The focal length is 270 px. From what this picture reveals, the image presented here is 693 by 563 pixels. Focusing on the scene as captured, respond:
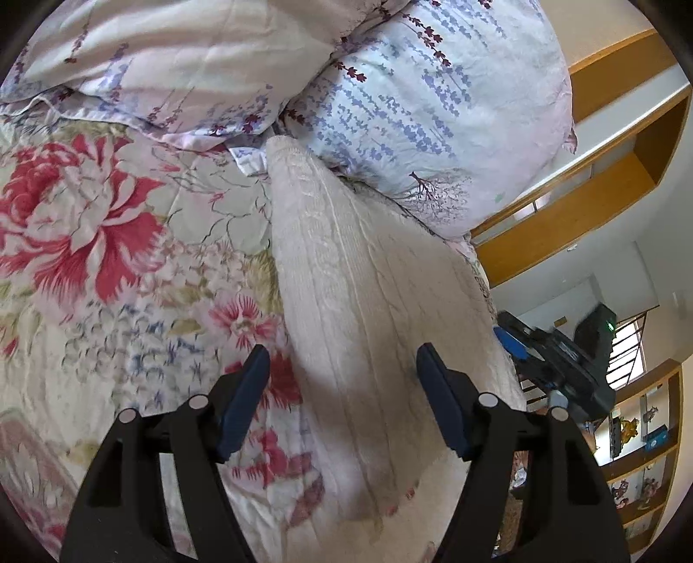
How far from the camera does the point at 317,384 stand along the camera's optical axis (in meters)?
0.12

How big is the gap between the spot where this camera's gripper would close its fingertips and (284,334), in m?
0.04

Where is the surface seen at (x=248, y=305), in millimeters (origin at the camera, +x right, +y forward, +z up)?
(-53, 142, -12)

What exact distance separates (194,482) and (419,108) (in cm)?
29.9

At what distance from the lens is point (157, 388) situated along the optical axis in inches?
3.33

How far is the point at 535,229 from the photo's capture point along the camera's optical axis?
4.426 ft

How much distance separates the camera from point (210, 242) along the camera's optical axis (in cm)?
13.6

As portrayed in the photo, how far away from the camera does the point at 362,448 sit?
99mm

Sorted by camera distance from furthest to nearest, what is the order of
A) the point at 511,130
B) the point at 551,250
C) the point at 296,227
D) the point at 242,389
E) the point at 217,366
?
1. the point at 551,250
2. the point at 511,130
3. the point at 296,227
4. the point at 217,366
5. the point at 242,389

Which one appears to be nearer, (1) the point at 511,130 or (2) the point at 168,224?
(2) the point at 168,224

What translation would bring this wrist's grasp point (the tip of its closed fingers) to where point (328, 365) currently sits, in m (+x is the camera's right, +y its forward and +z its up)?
(-0.007, -0.014, -0.002)

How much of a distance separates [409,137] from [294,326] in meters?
0.22

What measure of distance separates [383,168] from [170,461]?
30.2 centimetres

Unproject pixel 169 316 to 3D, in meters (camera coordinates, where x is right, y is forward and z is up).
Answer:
(-0.081, 0.103, -0.015)

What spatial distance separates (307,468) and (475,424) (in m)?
0.09

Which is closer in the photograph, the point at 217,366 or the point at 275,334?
the point at 217,366

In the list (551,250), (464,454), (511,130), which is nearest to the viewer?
(464,454)

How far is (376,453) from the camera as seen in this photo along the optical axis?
0.10 metres

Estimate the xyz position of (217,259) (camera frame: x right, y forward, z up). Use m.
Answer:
(-0.070, 0.135, 0.014)

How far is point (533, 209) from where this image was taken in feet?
4.49

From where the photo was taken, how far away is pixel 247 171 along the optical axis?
18.2cm

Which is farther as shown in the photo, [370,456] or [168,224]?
[168,224]

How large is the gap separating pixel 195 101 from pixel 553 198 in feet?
6.07

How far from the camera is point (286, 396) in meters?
0.13

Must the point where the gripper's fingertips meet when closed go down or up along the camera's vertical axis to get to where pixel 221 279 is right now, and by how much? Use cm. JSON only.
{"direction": "up", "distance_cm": 3.7}

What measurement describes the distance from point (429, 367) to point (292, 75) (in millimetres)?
212

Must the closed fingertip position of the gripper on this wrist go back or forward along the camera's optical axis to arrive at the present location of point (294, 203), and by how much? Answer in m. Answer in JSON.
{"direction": "forward", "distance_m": 0.021}
